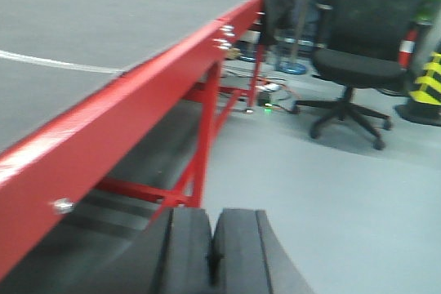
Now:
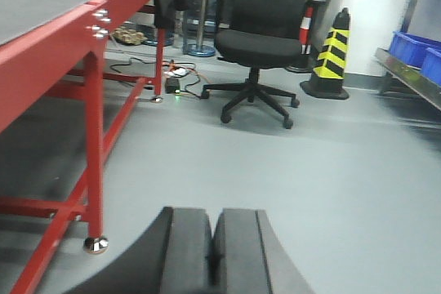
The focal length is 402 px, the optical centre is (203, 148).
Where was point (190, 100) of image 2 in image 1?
[280, 113]
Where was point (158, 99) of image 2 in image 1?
[248, 110]
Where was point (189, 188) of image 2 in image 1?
[274, 194]
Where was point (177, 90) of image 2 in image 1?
[268, 103]
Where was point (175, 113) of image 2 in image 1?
[265, 124]
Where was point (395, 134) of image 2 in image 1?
out of view
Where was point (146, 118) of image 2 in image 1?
[238, 127]
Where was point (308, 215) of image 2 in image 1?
[391, 234]
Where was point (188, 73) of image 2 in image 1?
[279, 88]
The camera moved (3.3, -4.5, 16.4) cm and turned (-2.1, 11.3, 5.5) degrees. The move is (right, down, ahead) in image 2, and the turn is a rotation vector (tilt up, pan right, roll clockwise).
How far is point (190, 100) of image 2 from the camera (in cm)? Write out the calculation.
Same point in image 1: (280, 113)
Lens distortion: small
With the camera's turn undone = (280, 113) rotated by (2.1, -11.3, -5.5) degrees = (196, 95)
Shift in x = 196 - 190 = 6 px, too small to triangulate
Depth by eye ≈ 281.3 cm
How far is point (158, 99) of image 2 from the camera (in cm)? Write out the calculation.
Same point in image 1: (248, 110)
Lens distortion: small
With the camera's turn undone = (248, 110) rotated by (2.1, -11.3, -5.5) degrees = (164, 95)
Shift in x = 164 - 158 = 6 px, too small to triangulate
Depth by eye ≈ 270.4 cm
